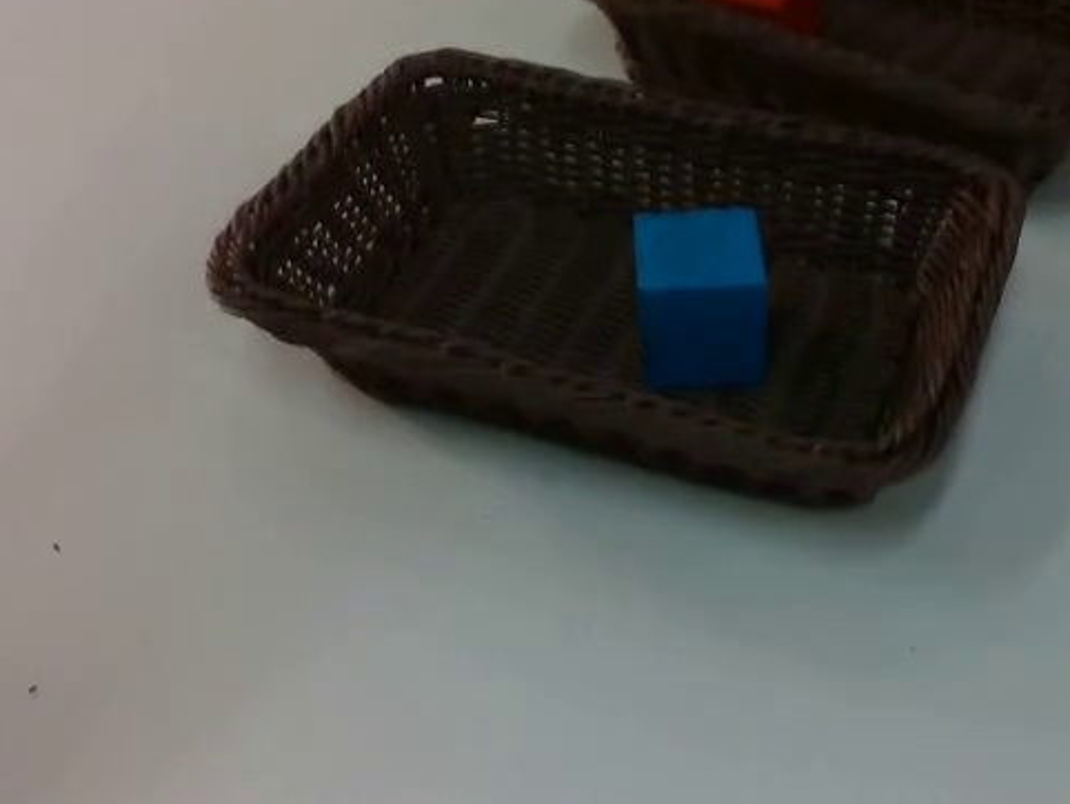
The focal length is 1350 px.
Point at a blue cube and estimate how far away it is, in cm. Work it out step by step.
Pixel: (700, 272)
Endpoints: (701, 209), (701, 387)
Size in the image = 387 - 209 = 178 px
Actual size: about 7.0 cm
Depth = focal length * actual size / size in the image = 1350 * 7.0 / 178 = 53.1 cm
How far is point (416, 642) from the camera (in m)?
0.47
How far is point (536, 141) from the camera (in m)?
0.62
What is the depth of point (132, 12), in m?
0.77
